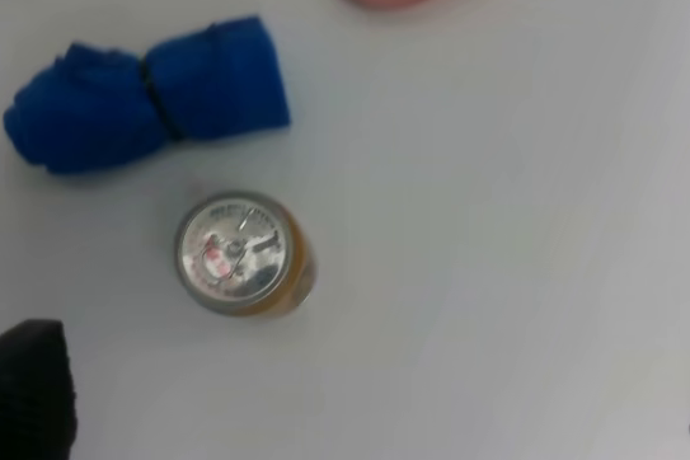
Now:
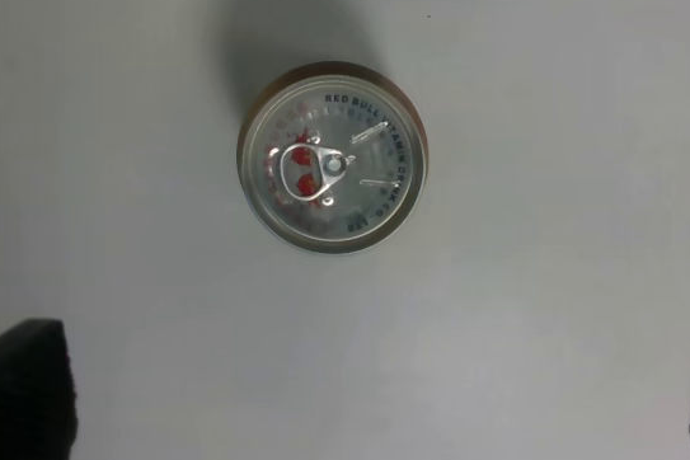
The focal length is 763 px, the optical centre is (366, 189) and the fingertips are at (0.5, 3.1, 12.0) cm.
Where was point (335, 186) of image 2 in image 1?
[240, 261]
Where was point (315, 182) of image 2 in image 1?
[227, 265]
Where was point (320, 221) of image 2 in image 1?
[240, 287]
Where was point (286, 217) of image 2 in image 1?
[218, 293]
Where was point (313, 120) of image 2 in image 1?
[210, 229]
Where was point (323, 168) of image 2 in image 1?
[228, 254]
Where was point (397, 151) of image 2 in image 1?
[267, 223]
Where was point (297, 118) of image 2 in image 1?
[200, 233]
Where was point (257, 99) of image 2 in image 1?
[177, 237]
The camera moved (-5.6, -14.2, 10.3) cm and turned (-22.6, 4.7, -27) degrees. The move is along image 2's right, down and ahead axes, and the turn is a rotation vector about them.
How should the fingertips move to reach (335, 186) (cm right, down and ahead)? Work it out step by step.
Same point in image 1: (240, 261)
Lens distortion: small
Corrected for the turn = (240, 261) rotated by (22.6, -4.7, 27) degrees = (220, -125)
Shift in y = -125 - 186 = -311 px
Pixels from centre = -125 - 189 = -314 px
Depth = (focal length · move down - pixels from centre · move ahead) / shift = (763 · (-14.2) - (-314) · 10.3) / (-311) = (-10834.6 - (-3234.2)) / (-311) = -7600.4 / (-311) = 24.4 cm
Right of the camera = (x - centre x) · depth / focal length = (335 - 366) · 24.4 / 763 = -1.0 cm
Down from the camera = (y - centre y) · depth / focal length = (186 - 189) · 24.4 / 763 = -0.1 cm
Offset = (right, down, depth) - fingertips = (-1.0, -0.1, 24.4) - (0.5, 3.1, 12.0) = (-1.5, -3.2, 12.4) cm
If I closed now, would that point be between the fingertips? no
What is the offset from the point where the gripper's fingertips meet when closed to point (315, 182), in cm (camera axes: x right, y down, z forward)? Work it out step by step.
Same point in image 1: (227, 265)
Lens distortion: small
Corrected for the turn = (227, 265) rotated by (22.6, -4.7, 27) degrees = (206, -128)
Shift in y = -128 - 182 = -310 px
Pixels from centre = -128 - 189 = -317 px
Depth = (focal length · move down - pixels from centre · move ahead) / shift = (763 · (-14.2) - (-317) · 10.3) / (-310) = (-10834.6 - (-3265.1)) / (-310) = -7569.5 / (-310) = 24.4 cm
Right of the camera = (x - centre x) · depth / focal length = (315 - 366) · 24.4 / 763 = -1.6 cm
Down from the camera = (y - centre y) · depth / focal length = (182 - 189) · 24.4 / 763 = -0.2 cm
Offset = (right, down, depth) - fingertips = (-1.6, -0.2, 24.4) - (0.5, 3.1, 12.0) = (-2.1, -3.3, 12.4) cm
If I closed now, would that point be between the fingertips? no
